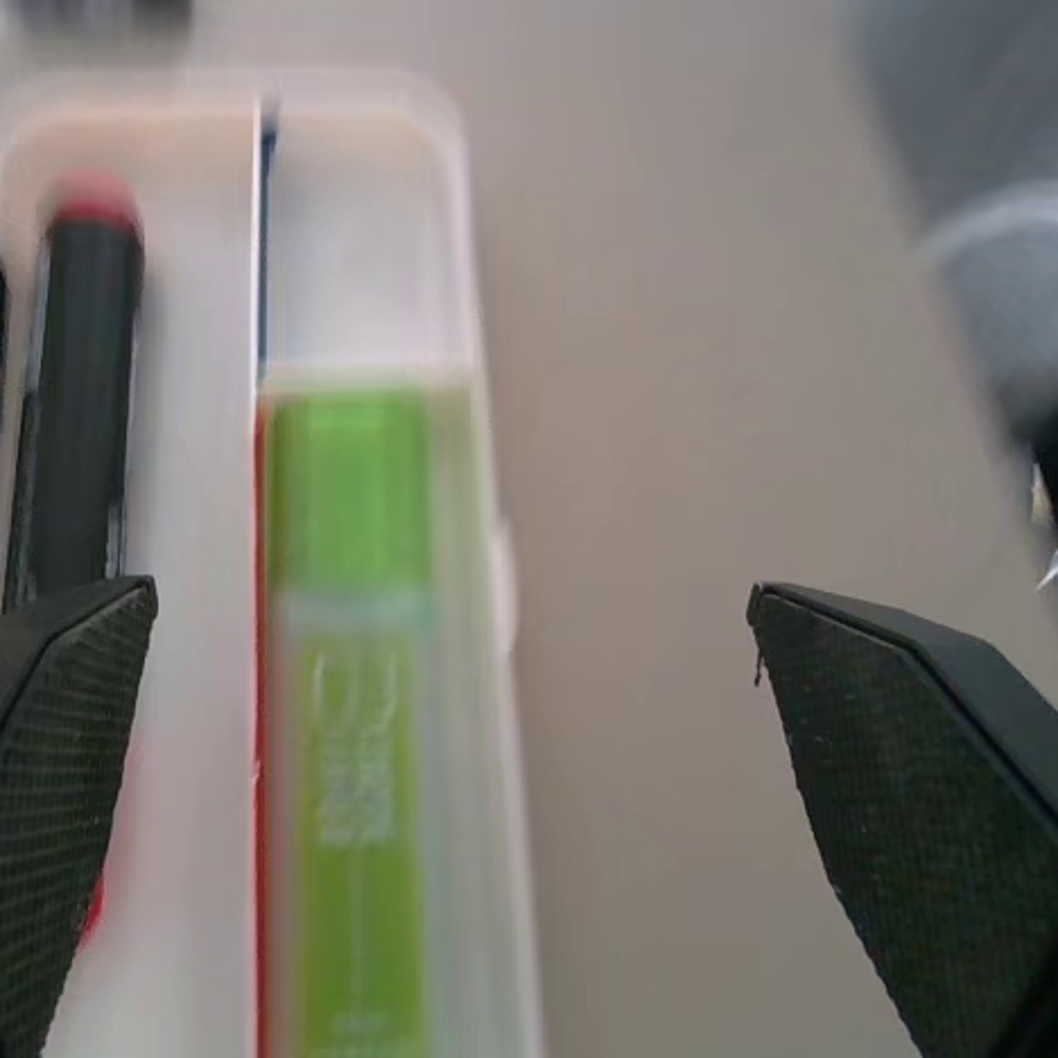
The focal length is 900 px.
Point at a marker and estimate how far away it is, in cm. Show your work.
Pixel: (77, 410)
Opposite edges: (24, 401), (130, 411)
Apparent span = √((130 - 24)² + (411 - 401)²) = 106 px
Physical span ≈ 1.8 cm
Depth = focal length · physical span / apparent span = 900 · 1.8 / 106 = 15.3 cm
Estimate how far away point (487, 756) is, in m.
0.137
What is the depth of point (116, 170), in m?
0.174
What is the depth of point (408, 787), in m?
0.133
